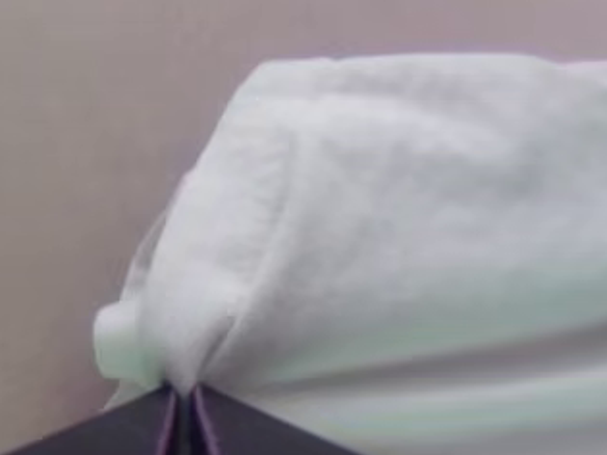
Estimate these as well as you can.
[INFO] more remote of the spot at 237,78 and the spot at 590,322: spot at 237,78
[INFO] more remote of the spot at 480,89 and the spot at 66,380: spot at 480,89
[INFO] straight-line distance the spot at 480,89 to the spot at 555,105 (cm): 2.5
[INFO] the spot at 83,238 to the spot at 41,186 dist (cm): 2.1
[INFO] the spot at 555,105 distance to camera (cm): 18.9
[INFO] straight-line distance the spot at 590,322 to the spot at 66,380 (cm): 14.5
[INFO] lens-to-spot at 41,186 distance (cm): 18.1
[INFO] camera range to the spot at 83,238 (cm): 17.8
